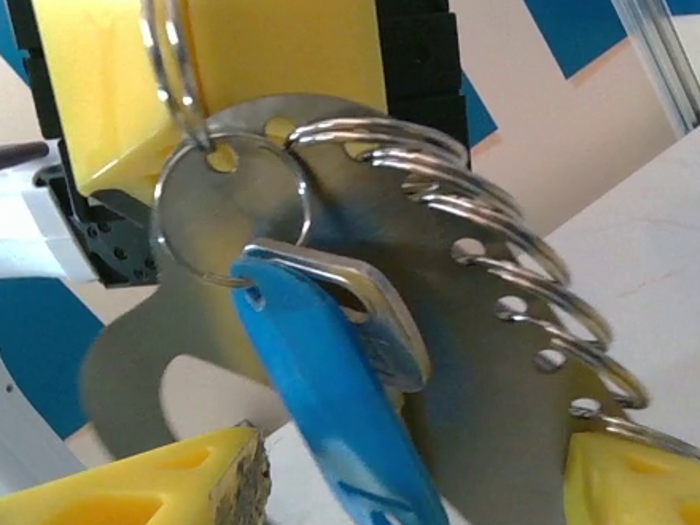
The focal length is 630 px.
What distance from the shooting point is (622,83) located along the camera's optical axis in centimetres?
77.8

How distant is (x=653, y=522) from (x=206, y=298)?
2.55 inches

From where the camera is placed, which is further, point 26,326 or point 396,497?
point 26,326

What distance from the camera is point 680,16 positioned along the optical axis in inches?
27.91

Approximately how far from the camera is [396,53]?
15.7 centimetres

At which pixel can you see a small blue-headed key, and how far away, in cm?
[339, 403], 8.2 cm

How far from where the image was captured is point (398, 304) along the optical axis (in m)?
0.08

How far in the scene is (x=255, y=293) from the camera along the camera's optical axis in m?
0.08

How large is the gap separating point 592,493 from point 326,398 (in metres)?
0.04

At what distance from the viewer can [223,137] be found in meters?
0.08

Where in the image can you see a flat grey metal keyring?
(474, 396)

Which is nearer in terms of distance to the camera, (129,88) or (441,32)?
(129,88)

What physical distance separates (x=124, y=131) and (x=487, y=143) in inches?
29.02

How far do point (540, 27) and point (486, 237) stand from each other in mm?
757

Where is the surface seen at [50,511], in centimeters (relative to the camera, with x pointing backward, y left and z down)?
(-7.1, 3.2, 2.7)

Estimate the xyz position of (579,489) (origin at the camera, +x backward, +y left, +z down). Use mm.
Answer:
(-85, -32, 31)

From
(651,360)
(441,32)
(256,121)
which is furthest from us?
(651,360)

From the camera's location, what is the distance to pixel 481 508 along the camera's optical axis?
94mm

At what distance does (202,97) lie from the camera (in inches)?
3.03
